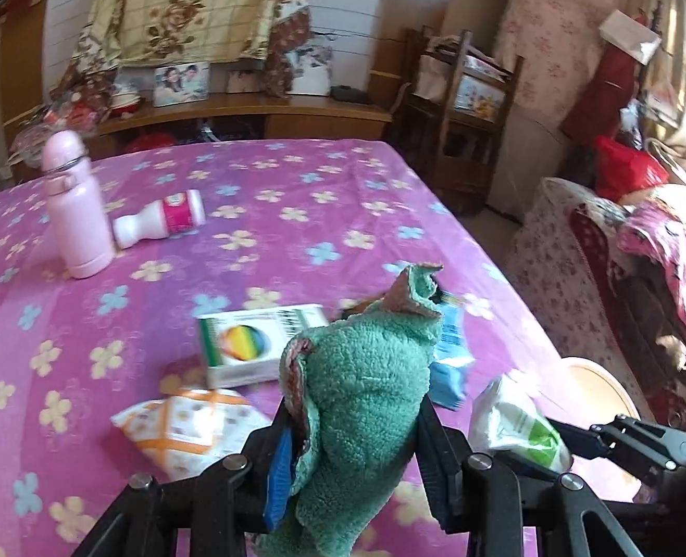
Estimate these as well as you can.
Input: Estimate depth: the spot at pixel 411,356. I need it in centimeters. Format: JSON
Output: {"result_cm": 10.2}
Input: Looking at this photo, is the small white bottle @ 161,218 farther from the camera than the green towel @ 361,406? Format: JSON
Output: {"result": true}
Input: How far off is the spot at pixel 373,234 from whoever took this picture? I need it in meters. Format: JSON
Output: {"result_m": 0.422}
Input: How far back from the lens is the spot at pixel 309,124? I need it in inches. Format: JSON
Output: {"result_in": 51.2}
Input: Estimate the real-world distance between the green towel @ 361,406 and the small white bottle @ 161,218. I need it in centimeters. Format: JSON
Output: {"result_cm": 34.1}
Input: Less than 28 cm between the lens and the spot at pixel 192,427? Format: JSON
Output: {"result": true}
